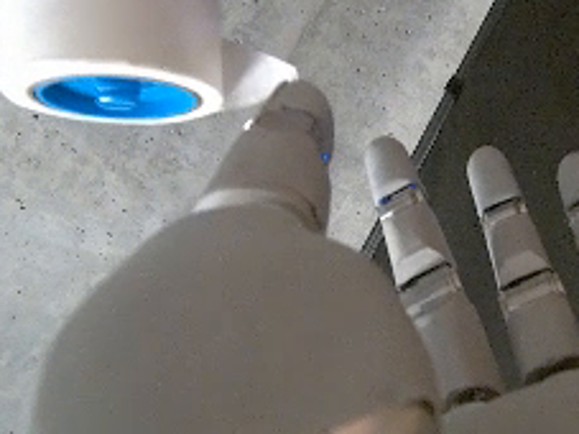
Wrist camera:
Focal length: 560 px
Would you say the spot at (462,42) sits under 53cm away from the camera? No.
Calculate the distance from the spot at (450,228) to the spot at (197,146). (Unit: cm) Looks like 36cm.
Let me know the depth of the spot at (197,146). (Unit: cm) 83cm, roughly.
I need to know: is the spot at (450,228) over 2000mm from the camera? No.
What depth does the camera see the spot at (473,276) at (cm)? About 57cm.
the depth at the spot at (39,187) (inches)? I'd estimate 33in.
